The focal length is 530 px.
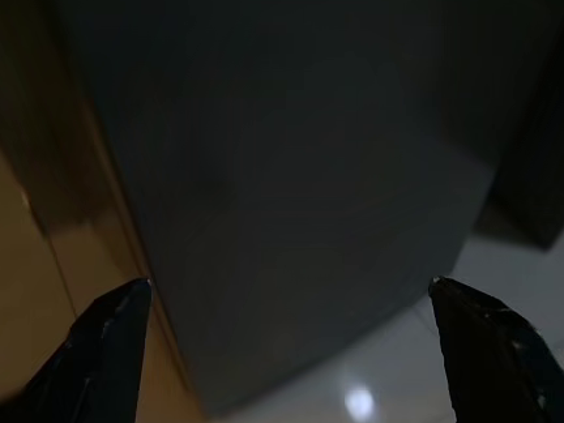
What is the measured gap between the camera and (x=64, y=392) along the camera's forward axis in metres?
0.070

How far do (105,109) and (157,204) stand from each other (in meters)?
0.098

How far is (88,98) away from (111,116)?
0.022 meters

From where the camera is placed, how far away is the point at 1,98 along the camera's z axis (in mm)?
854

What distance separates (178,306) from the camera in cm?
53.3

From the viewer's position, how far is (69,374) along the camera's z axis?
7.4cm

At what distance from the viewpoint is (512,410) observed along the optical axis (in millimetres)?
76

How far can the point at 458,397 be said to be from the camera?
0.097m

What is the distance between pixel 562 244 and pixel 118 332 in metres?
1.109

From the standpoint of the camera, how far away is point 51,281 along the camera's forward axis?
3.192ft

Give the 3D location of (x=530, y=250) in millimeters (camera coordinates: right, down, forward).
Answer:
(483, 74, 1023)

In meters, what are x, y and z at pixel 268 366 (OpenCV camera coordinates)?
(-0.019, 0.228, 0.765)

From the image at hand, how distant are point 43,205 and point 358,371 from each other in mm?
663

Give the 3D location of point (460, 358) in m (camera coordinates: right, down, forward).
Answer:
(0.033, 0.027, 0.097)

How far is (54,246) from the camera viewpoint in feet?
3.389

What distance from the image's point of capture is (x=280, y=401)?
2.750 ft

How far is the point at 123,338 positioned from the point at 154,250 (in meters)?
0.373
